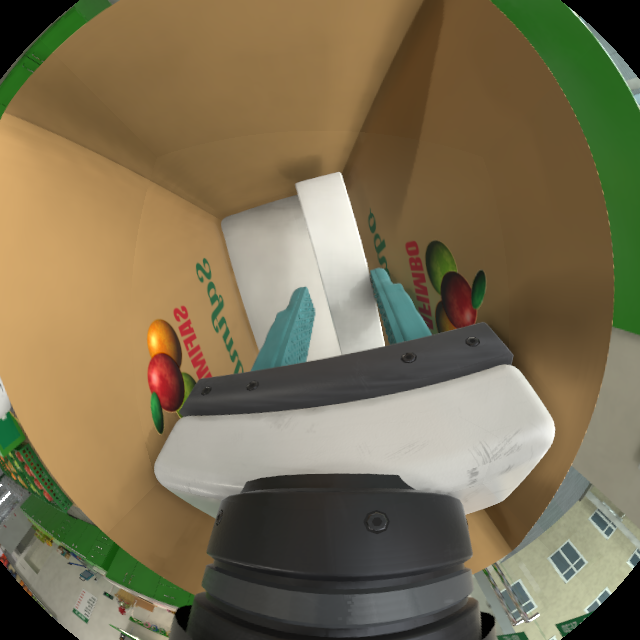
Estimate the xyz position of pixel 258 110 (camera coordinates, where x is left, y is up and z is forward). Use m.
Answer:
(0.029, 0.100, 0.081)

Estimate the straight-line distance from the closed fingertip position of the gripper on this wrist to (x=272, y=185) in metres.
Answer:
0.116

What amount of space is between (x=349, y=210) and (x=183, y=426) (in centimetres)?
16.1

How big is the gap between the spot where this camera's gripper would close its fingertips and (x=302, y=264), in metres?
0.086

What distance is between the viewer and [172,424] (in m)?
0.087

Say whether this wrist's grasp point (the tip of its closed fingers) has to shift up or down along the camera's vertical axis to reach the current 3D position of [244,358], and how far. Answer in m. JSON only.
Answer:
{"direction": "down", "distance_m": 0.057}

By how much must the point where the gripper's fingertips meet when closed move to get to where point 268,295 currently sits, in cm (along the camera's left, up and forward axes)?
(7.3, 0.5, 7.3)

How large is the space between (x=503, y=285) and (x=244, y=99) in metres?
0.126

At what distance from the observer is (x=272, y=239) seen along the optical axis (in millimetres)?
245

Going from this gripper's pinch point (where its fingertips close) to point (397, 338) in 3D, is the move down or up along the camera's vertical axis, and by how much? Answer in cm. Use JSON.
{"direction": "down", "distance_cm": 2.9}

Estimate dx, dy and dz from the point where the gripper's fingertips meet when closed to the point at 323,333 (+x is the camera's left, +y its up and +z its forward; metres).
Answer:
(0.013, -0.037, 0.086)

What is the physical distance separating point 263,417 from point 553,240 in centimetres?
9.0

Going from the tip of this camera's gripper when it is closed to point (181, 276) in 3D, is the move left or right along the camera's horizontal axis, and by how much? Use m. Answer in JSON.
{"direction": "left", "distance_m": 0.104}

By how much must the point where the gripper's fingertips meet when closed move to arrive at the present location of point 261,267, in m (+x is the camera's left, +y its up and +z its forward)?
(0.080, 0.035, 0.066)

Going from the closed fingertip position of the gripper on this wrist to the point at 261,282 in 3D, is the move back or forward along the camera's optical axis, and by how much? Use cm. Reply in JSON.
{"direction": "forward", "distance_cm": 7.0}

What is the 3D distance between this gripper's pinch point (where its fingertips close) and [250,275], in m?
0.117

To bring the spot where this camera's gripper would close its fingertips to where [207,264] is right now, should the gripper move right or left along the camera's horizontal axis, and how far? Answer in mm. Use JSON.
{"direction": "left", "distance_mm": 109}

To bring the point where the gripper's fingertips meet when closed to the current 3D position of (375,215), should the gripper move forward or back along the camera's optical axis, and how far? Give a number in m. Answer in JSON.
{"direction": "back", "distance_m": 0.021}

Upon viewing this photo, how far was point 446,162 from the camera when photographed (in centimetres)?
6.7

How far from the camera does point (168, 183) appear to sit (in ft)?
0.388
